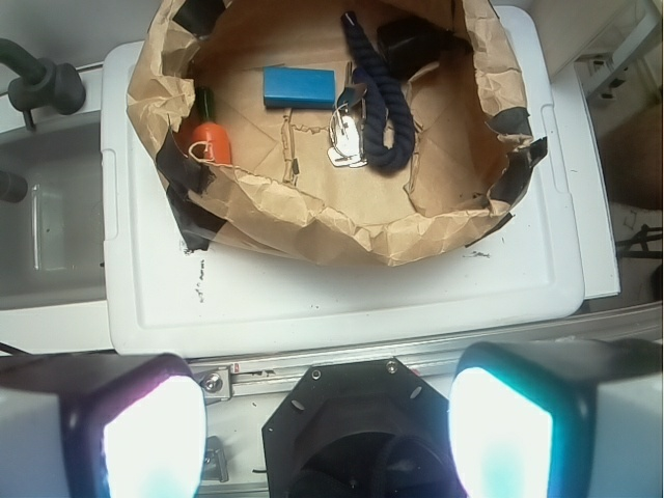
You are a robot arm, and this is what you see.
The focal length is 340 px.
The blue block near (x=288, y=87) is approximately 3.4 centimeters in width.
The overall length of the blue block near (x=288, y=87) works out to 6.2 centimeters.
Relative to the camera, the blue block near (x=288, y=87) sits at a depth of 29.3 centimeters.
